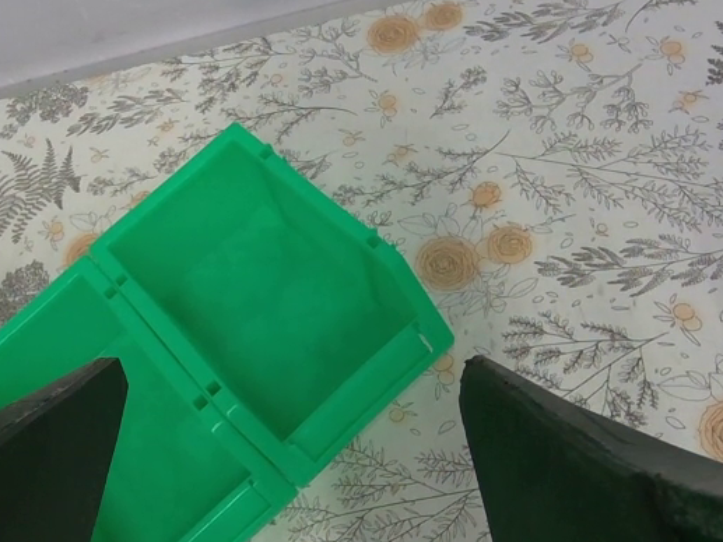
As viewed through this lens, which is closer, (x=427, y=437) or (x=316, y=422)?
(x=316, y=422)

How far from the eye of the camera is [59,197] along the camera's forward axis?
464 mm

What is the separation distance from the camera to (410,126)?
0.446 meters

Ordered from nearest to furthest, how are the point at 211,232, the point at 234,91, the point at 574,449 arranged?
1. the point at 574,449
2. the point at 211,232
3. the point at 234,91

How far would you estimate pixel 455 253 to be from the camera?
0.400 metres

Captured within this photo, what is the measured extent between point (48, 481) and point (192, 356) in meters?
0.210

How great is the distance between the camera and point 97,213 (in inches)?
17.81

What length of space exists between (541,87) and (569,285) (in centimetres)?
15.2

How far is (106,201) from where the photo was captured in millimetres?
456

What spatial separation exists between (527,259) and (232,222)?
7.68 inches

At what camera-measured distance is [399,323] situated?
0.376 metres

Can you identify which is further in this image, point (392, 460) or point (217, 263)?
point (217, 263)

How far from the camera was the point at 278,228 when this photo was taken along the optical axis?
1.384 feet

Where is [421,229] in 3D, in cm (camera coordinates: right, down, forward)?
(3.9, -2.7, 41.0)

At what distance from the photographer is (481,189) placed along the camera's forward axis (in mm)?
417

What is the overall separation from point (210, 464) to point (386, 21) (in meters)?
0.361

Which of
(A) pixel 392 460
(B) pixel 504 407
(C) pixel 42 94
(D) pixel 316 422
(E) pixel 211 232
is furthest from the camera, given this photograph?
(C) pixel 42 94

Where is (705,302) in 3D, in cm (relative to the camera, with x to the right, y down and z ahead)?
(19.5, 1.9, 36.7)

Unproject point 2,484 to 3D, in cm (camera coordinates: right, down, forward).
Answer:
(-5.3, 3.1, 8.2)

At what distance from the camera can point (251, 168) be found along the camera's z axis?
376 mm

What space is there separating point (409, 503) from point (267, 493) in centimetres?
8.2

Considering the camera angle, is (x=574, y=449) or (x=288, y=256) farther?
(x=288, y=256)

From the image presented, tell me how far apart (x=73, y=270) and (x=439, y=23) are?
0.331 m
